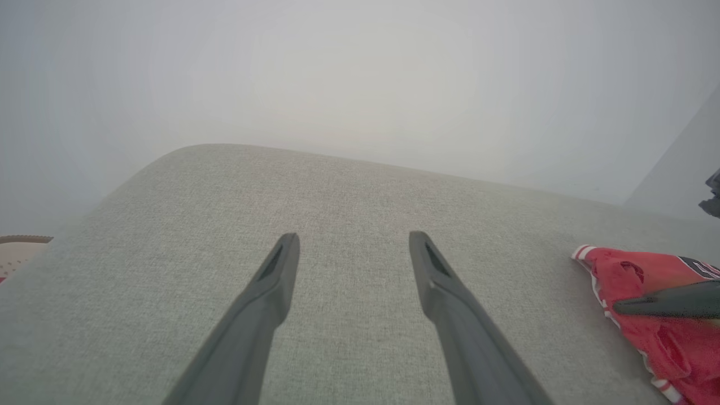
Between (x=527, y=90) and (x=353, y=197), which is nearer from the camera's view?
(x=353, y=197)

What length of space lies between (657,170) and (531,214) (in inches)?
22.08

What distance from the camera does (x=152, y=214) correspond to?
0.924 ft

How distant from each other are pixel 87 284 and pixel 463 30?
2.012 feet

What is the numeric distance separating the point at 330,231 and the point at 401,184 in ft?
0.472

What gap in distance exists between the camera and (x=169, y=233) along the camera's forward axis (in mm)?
260

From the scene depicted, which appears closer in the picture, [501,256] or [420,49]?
[501,256]

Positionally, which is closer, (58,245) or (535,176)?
(58,245)

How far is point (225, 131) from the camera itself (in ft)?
1.951

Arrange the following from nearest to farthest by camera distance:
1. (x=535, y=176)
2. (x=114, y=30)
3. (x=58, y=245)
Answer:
(x=58, y=245) → (x=114, y=30) → (x=535, y=176)

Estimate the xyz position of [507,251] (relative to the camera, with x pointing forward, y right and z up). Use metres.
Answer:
(0.293, 0.156, -0.051)

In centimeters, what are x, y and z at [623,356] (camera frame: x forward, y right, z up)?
(21.5, 21.4, -12.6)

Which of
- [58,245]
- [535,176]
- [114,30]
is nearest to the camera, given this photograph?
[58,245]

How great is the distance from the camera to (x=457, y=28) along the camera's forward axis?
47.7 centimetres

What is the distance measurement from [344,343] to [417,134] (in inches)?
19.33

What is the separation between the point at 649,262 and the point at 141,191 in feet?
1.742

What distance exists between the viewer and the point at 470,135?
597 millimetres

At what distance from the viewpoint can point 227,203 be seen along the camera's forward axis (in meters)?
0.304

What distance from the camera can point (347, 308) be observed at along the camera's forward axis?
0.217 m

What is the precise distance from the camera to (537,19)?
465 mm

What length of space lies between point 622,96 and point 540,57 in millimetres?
214

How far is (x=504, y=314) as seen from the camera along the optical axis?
23.0cm

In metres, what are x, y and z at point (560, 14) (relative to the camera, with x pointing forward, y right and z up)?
(0.460, 0.356, 0.333)
